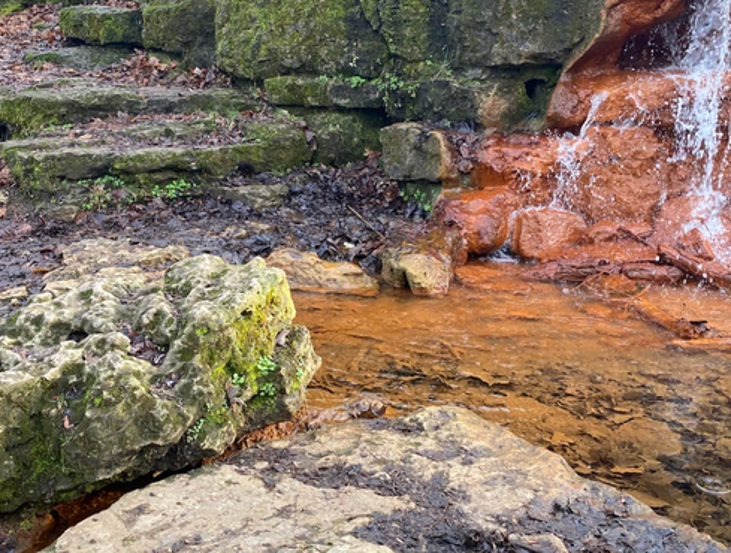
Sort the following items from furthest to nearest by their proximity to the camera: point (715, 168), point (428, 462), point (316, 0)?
point (316, 0), point (715, 168), point (428, 462)

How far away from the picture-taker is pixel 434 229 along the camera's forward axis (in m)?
7.75

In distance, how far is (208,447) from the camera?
351 centimetres

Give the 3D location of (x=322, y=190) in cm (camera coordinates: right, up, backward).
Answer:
(-57, 112, -867)

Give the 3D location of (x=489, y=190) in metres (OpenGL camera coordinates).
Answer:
(1.45, 1.01, -7.89)

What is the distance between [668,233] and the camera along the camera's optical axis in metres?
7.55

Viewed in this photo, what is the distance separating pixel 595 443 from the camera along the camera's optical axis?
13.4 feet

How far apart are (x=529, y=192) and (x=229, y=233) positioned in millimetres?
3484

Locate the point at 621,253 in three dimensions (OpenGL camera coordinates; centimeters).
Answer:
(276, 25, -733)

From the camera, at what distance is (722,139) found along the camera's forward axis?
761cm

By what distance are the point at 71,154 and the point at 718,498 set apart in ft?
24.0

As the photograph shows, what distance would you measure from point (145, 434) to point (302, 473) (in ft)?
2.71

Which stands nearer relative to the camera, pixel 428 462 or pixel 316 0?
pixel 428 462

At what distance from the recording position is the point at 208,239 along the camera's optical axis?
736 centimetres

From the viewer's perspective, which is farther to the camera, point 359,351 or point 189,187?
point 189,187

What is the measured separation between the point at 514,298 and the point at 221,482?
12.9 ft

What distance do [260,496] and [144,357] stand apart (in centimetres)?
101

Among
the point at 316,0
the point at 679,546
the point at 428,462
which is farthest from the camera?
the point at 316,0

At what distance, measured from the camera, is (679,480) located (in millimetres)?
3744

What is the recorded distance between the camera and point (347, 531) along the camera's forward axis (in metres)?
2.99

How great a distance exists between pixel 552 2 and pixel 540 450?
5.99 m

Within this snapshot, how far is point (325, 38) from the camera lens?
9.07 metres

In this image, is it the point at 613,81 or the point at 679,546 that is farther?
the point at 613,81
